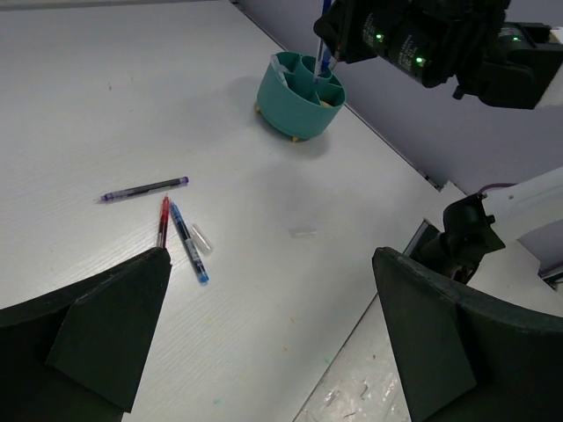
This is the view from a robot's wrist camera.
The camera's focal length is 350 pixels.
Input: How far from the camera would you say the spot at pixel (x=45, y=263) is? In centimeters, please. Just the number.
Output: 34.6
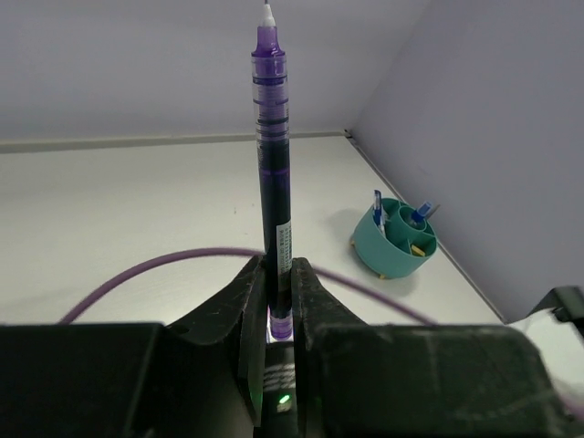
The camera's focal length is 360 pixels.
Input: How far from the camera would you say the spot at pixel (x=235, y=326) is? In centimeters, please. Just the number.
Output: 7.6
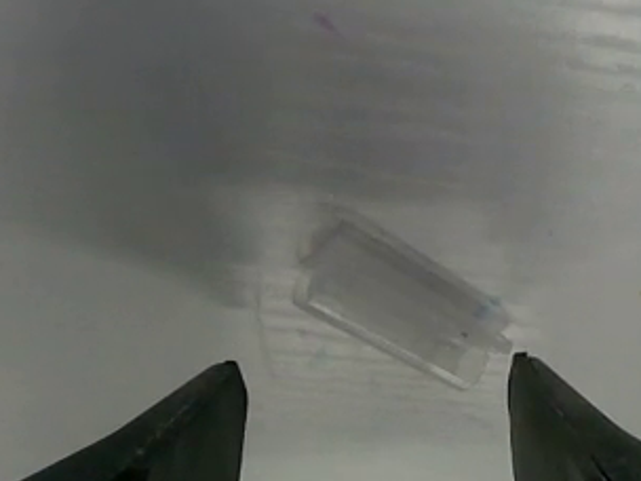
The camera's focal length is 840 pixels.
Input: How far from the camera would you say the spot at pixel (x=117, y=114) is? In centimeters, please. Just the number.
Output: 13.5
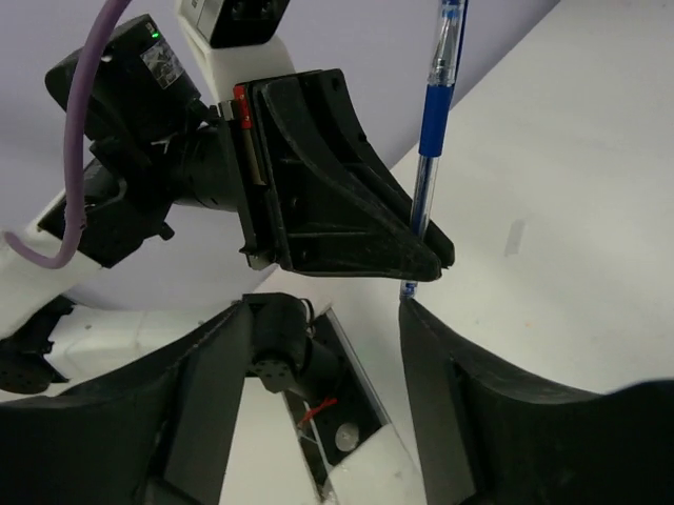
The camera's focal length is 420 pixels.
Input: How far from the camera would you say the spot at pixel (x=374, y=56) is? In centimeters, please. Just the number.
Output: 60.9
